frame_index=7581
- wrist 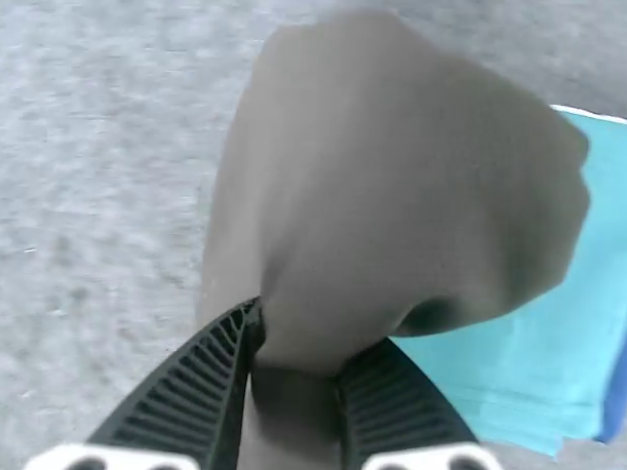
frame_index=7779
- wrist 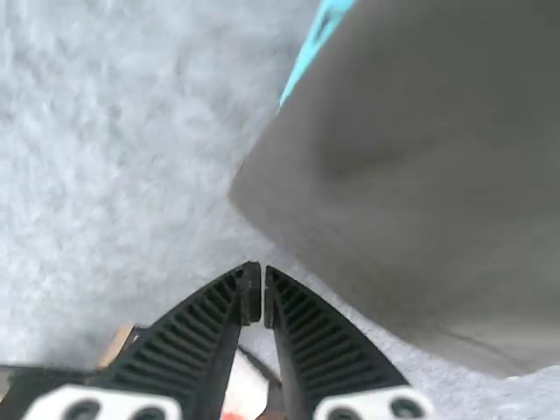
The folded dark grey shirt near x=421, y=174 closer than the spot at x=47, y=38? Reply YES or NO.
YES.

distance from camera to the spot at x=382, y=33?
116 mm.

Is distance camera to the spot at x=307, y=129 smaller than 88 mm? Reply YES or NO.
NO.

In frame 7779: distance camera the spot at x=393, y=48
117 mm.

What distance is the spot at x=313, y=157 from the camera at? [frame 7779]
141 mm.

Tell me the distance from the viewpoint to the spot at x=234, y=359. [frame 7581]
105 mm.

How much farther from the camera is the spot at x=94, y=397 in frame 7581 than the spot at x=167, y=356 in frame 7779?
196 mm.

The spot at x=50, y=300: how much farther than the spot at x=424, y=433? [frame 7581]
200 mm.

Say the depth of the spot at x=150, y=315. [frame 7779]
254 mm.

